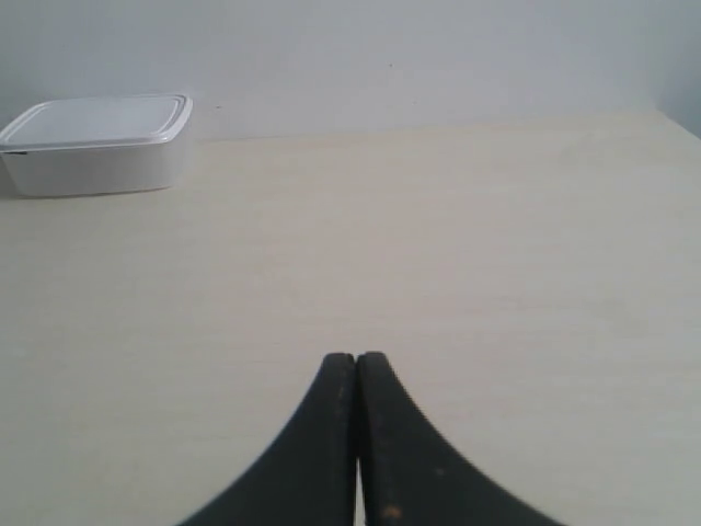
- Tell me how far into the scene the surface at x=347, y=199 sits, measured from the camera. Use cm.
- approximately 56.3 centimeters
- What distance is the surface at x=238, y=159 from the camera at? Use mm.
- approximately 658 millimeters
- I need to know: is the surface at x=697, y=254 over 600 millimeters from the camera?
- no
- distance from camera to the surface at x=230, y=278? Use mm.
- approximately 457 millimeters
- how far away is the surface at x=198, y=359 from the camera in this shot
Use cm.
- approximately 38.0 centimeters
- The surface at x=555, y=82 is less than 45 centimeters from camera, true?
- no
